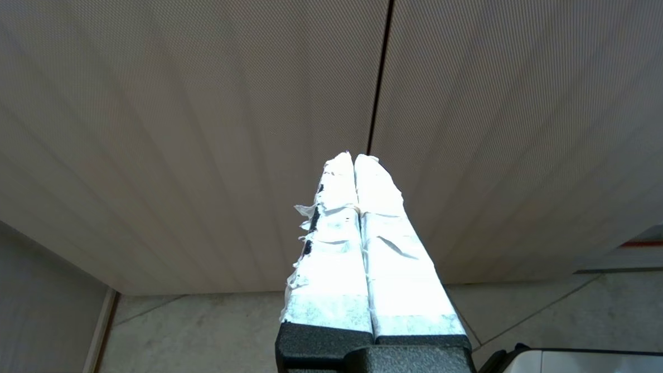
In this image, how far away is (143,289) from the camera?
643mm

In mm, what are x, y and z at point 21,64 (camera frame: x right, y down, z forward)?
(-209, -82, 237)

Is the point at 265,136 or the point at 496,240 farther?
the point at 496,240

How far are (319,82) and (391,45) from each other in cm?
5.6

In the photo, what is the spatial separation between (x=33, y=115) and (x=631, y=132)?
1.653 ft

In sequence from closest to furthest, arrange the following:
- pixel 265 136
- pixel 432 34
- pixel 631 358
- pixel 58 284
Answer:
pixel 432 34 → pixel 265 136 → pixel 631 358 → pixel 58 284

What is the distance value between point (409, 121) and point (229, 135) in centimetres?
15.0

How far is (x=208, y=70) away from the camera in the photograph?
24.5cm

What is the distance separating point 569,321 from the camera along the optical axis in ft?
2.342

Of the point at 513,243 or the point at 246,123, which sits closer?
the point at 246,123

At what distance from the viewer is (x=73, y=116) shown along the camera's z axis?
278mm

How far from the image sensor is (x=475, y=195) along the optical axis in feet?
1.334

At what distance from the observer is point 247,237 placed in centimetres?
47.3

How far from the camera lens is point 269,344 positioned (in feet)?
2.245

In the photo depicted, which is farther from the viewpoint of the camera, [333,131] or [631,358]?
[631,358]

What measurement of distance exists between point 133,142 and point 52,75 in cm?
7.7

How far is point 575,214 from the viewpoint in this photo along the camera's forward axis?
0.465 metres

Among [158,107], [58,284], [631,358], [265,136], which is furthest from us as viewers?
[58,284]

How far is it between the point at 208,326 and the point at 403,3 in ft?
2.229

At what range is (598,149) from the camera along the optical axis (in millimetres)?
346

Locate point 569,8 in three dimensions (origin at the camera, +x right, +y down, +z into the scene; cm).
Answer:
(14.3, -10.7, 22.0)

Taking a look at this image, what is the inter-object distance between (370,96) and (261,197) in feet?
0.571

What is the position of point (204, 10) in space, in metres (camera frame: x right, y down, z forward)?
(-0.074, -0.103, 0.210)
